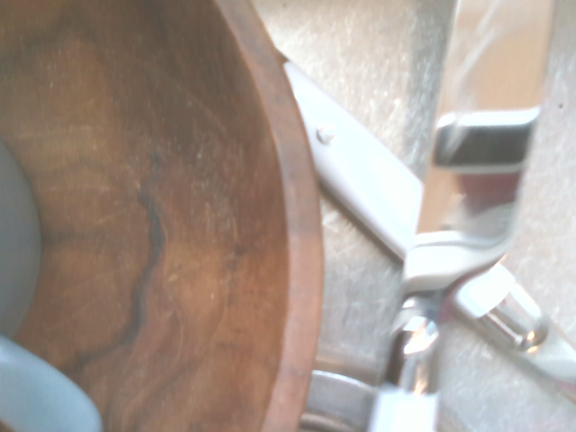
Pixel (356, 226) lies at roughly 157 millimetres from the camera.
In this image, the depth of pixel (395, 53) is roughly 159 millimetres.
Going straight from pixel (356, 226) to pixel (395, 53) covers 46 millimetres.
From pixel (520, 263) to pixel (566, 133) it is 35 millimetres.
